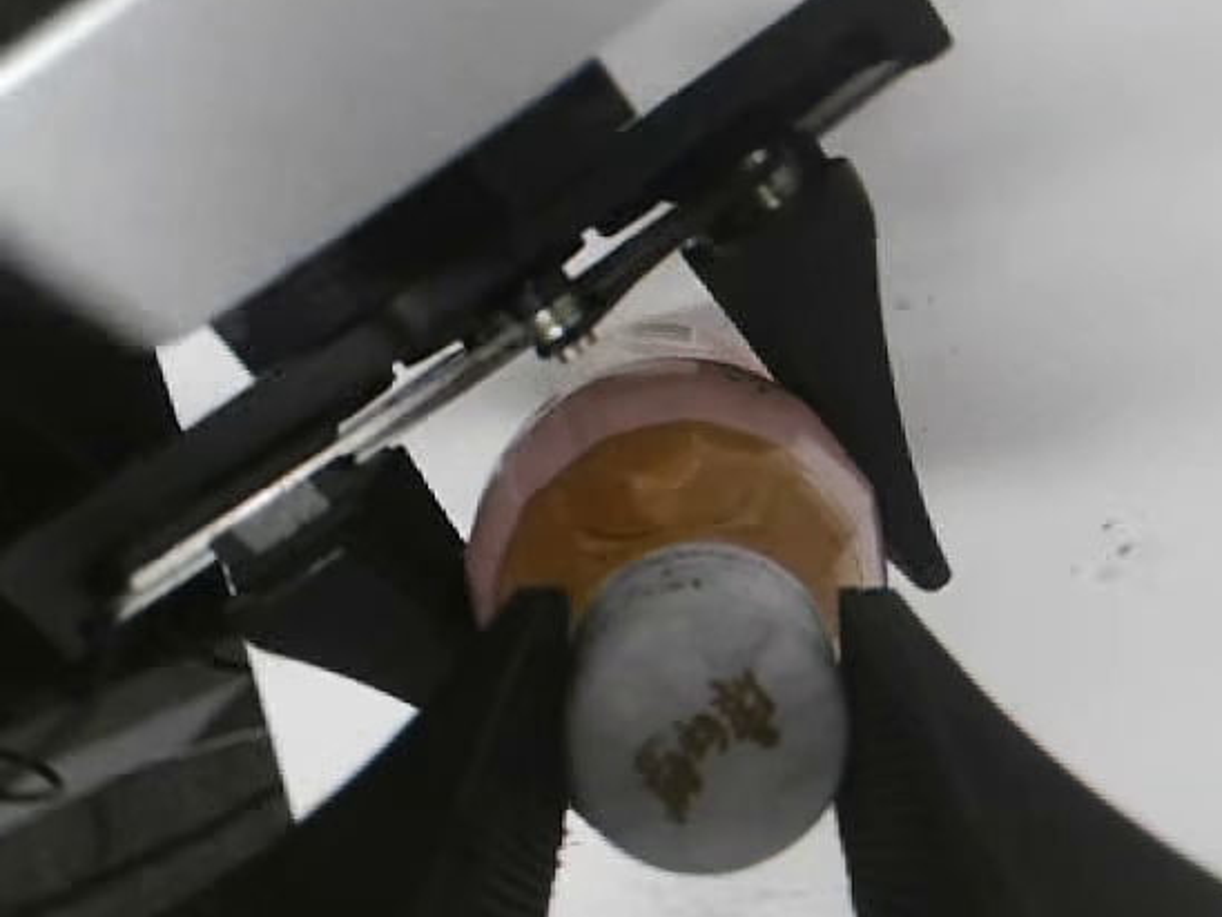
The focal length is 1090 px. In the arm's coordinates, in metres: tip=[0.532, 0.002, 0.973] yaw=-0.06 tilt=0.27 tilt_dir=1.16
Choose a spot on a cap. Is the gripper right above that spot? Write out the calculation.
Cap: at (708, 715)
Where the gripper would land: (708, 676)
Offset right in the image ≈ -0.002 m
Offset up in the image ≈ 0.003 m
Image right, in the arm's axes = (cos(yaw), sin(yaw)) = (cos(-0.06), sin(-0.06)) = (0.998, -0.060)
Image up, in the arm's axes = (-sin(yaw), cos(yaw)) = (0.060, 0.998)
Move = offset right × image right + offset up × image up = -0.002 × (0.998, -0.060) + 0.003 × (0.060, 0.998) = (-0.002, 0.003) m
Target = tip + move = (0.532, 0.002) + (-0.002, 0.003) = (0.530, 0.005) m
Distance to move = √((-0.002)² + 0.003²) = 0.004 m
Lined up (within 0.02 m)? 0.004 < 0.02, so yes
